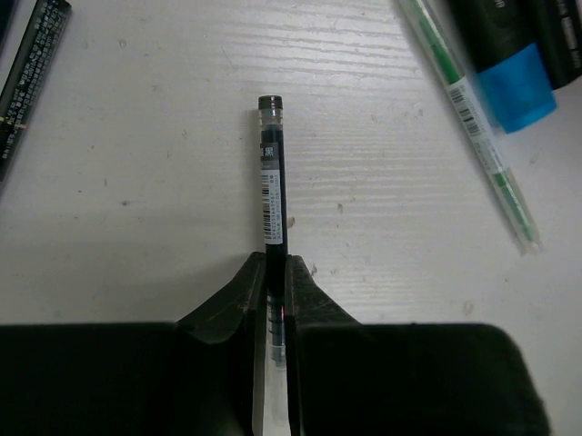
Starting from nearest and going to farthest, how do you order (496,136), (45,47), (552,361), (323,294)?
(323,294)
(45,47)
(496,136)
(552,361)

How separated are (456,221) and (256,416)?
0.455ft

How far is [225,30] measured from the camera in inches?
5.62

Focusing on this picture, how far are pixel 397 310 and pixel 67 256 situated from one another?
15.5 centimetres

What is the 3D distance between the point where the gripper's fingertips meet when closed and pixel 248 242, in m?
0.020

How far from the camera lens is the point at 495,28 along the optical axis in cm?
14.9

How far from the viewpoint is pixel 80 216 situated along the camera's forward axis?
14.5cm

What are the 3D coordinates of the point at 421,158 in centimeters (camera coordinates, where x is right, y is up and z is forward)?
(6.1, 3.1, 16.9)

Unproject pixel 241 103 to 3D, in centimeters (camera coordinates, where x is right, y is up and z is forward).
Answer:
(-2.2, 5.0, 14.9)

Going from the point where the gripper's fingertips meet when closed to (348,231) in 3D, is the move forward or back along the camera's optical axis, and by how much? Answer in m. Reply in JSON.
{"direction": "forward", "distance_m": 0.019}

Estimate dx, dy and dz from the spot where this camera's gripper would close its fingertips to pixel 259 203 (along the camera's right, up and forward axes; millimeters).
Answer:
(-9, 25, 9)

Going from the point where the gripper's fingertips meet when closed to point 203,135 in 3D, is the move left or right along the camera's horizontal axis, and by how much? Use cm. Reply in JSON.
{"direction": "left", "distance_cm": 3.2}

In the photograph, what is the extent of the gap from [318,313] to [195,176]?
9.2 centimetres

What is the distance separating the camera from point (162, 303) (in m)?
0.158

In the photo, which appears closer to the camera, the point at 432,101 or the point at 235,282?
the point at 235,282

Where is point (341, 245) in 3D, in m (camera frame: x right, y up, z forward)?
(0.023, -0.011, 0.169)

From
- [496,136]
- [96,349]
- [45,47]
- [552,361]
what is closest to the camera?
[96,349]

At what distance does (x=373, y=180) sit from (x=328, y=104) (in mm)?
40

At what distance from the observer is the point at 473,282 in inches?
7.36

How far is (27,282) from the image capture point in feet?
0.480

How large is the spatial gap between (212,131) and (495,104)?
0.421 ft

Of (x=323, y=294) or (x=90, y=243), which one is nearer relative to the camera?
(x=323, y=294)

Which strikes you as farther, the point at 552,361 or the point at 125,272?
the point at 552,361

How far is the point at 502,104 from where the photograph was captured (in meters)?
0.160

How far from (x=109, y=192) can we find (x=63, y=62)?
5.1cm

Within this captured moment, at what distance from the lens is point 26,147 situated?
137 millimetres

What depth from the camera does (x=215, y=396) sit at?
0.184ft
